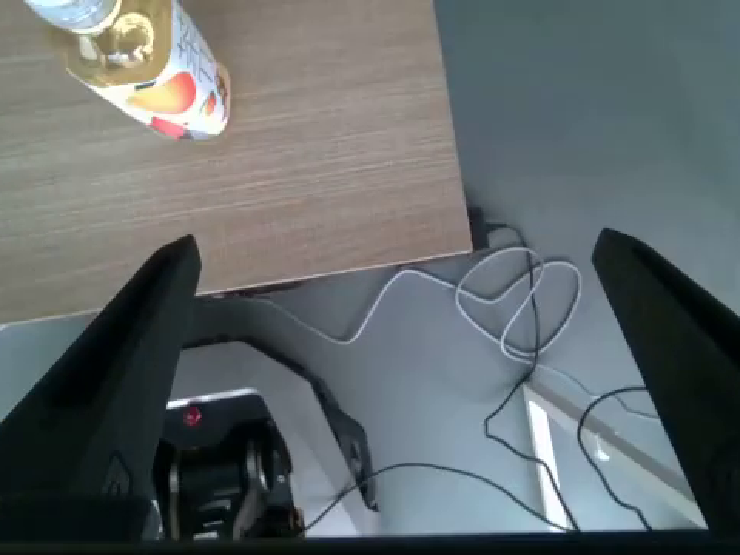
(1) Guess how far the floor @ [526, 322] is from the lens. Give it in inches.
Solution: roughly 44.3 in
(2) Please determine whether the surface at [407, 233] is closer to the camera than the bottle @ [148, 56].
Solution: no
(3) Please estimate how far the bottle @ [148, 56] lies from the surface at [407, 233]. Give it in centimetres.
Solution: roughly 21.3 cm
